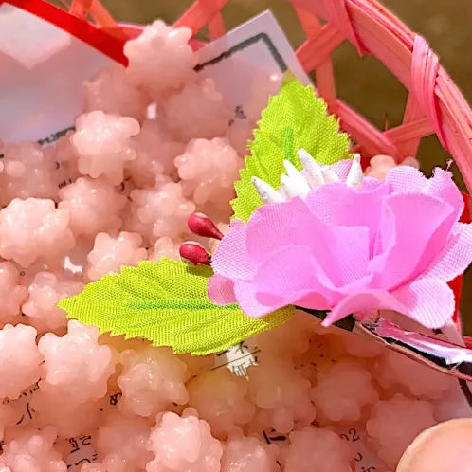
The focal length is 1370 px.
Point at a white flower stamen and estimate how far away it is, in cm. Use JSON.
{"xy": [306, 178], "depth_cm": 15.5}
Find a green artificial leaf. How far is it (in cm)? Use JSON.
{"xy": [167, 308], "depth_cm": 16.1}
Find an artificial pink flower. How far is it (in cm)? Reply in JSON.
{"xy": [354, 251], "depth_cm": 14.8}
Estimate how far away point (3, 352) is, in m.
0.160
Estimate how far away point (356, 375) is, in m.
0.163
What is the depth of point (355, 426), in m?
0.169
